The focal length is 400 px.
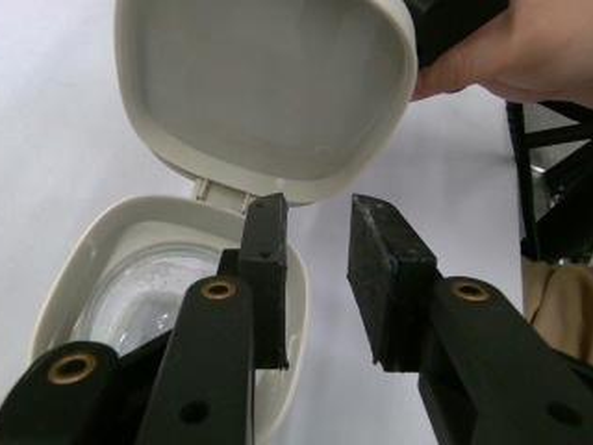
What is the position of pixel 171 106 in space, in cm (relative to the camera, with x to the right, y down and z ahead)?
(-3.8, -3.5, 12.0)

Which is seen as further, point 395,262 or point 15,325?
point 15,325

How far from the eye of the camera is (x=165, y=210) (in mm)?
135

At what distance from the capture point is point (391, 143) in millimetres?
317

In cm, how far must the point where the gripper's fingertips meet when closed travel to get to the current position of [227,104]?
4.5

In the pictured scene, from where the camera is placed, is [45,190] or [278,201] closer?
[278,201]

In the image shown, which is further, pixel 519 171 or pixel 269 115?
pixel 519 171

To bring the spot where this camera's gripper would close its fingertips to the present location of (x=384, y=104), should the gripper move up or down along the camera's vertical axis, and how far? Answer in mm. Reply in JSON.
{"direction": "up", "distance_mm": 32}

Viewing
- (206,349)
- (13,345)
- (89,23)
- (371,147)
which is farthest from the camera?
(89,23)

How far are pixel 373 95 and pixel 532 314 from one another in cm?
29.9

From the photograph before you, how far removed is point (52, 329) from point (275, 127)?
8.6cm

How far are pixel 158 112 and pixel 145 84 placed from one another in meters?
0.010

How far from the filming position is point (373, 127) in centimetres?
10.9

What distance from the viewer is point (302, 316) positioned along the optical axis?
12.8 cm

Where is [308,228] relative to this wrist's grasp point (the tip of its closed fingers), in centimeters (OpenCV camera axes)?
(0.3, 0.2, 14.9)

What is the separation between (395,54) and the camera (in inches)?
3.55

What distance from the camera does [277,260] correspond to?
80mm

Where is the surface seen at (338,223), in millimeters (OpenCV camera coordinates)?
(27, 1, 269)

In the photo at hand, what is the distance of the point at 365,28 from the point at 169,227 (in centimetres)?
9.2

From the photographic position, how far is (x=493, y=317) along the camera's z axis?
68 millimetres

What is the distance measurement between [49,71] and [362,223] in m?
0.261

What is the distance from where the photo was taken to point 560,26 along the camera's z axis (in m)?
0.156

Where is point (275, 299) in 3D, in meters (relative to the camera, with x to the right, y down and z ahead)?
(-0.004, 0.015, 0.081)

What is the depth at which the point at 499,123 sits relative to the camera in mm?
368

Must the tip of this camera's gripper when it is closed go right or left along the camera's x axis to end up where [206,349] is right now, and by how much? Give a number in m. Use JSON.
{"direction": "left", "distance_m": 0.018}

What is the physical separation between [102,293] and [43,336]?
0.093 feet

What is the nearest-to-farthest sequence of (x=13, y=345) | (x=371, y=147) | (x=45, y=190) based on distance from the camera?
(x=371, y=147)
(x=13, y=345)
(x=45, y=190)
